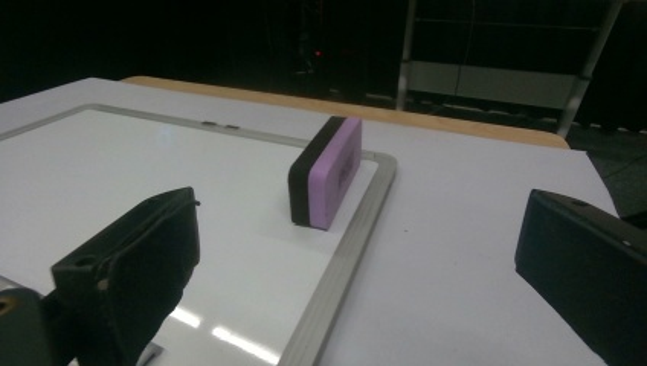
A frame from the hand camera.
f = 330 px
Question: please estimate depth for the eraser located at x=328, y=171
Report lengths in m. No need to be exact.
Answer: around 0.23 meters

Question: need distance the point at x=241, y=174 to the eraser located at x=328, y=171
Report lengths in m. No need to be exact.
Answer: around 0.12 meters

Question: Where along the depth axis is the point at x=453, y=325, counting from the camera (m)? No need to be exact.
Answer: around 0.19 meters

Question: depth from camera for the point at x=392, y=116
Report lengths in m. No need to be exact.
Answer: around 0.50 meters

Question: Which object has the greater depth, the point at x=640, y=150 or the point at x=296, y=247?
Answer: the point at x=640, y=150

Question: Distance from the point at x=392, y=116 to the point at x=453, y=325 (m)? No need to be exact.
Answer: around 0.36 meters

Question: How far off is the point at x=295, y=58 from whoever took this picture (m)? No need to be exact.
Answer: around 1.87 meters

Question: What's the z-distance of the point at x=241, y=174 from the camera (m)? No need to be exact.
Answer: around 0.31 meters

